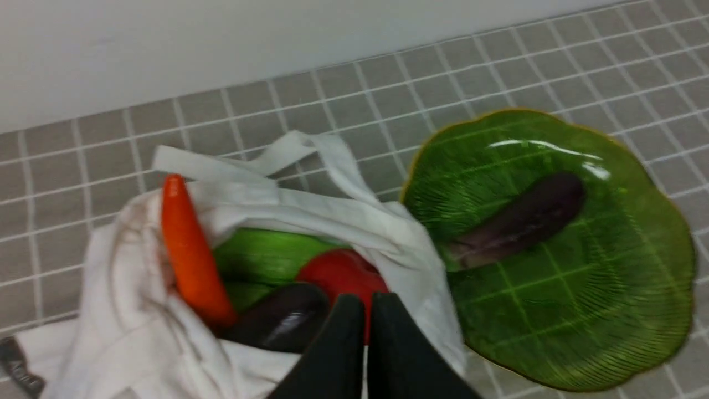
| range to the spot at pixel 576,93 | 54 cm |
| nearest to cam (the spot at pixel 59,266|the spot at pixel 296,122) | the spot at pixel 59,266 |
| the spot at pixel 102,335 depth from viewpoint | 29 cm |
